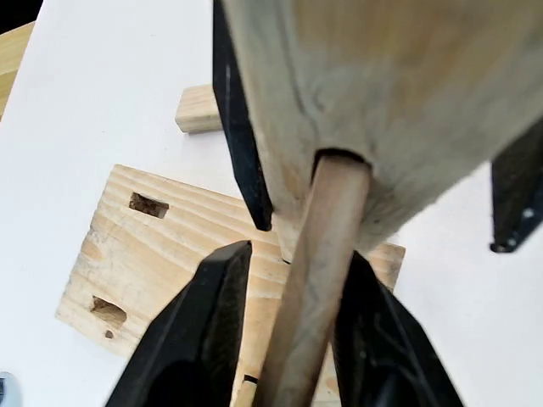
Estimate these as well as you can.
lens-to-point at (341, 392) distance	7.0cm.
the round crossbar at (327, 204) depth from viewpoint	5.8cm.
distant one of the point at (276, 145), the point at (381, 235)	The point at (381, 235).
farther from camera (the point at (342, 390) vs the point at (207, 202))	The point at (207, 202).
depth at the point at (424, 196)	7.0cm.
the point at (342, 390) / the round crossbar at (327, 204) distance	5.0cm.
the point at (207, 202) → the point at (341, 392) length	13.1cm.
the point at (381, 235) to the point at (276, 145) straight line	5.5cm.
